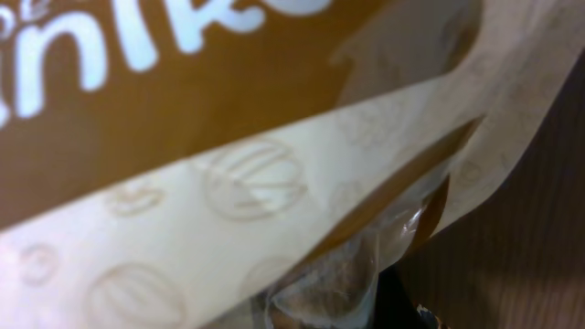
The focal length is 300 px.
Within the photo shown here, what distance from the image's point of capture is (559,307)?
108 mm

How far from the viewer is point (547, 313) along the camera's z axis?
110mm
